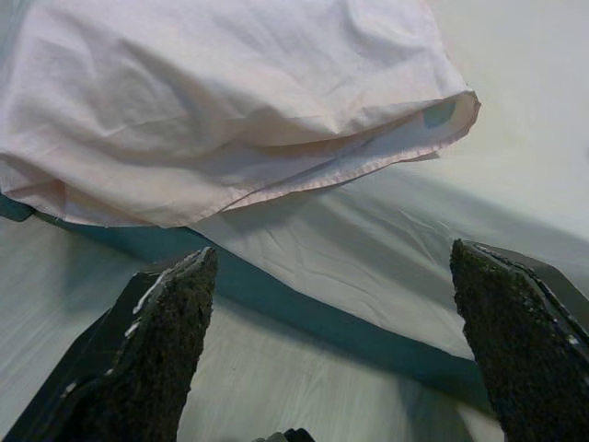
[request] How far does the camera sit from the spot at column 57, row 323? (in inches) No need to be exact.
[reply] It's about 25 in away.
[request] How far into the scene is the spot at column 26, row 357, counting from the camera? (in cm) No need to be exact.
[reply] I'd say 59 cm.
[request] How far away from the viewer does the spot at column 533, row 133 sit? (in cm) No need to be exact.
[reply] Somewhere near 39 cm.
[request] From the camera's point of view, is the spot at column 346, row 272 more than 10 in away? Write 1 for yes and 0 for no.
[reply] 1
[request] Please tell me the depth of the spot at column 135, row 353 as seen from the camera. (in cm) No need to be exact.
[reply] 6 cm from the camera.
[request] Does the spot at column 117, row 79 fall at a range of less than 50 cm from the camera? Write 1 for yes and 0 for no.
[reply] 1
